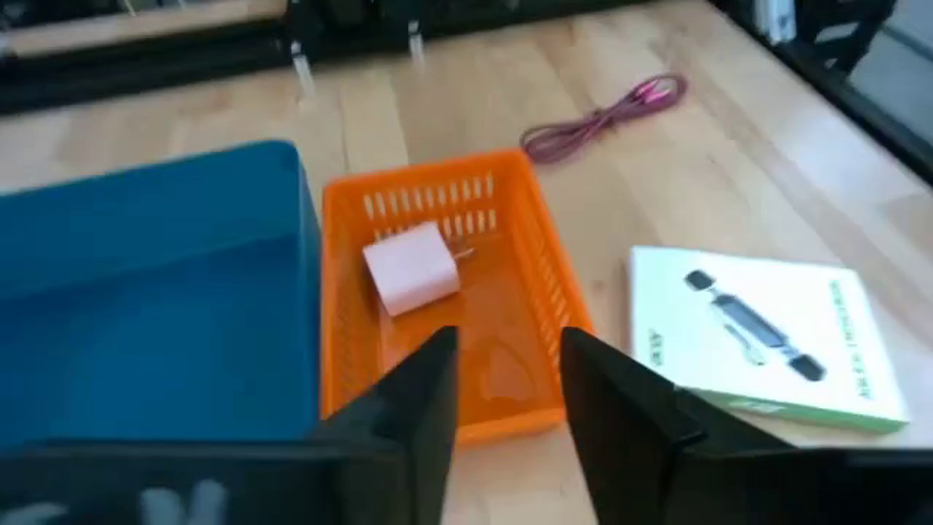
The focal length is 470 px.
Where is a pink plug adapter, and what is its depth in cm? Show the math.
Pixel: (410, 261)
Endpoints: (374, 284), (449, 254)
Apparent size = √((449 - 374)² + (284 - 254)²) = 81 px
Real size ≈ 4.3 cm
Distance from the camera = focal length · real size / apparent size = 470 · 4.3 / 81 = 25.0 cm
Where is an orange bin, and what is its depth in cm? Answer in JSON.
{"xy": [474, 194], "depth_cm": 27.8}
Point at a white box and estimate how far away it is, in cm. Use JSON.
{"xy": [755, 330], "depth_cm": 23.4}
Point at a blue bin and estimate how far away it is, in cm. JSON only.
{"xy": [161, 261], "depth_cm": 30.4}
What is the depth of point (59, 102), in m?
0.422
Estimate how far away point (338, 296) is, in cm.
22.5
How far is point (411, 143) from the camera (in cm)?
36.6
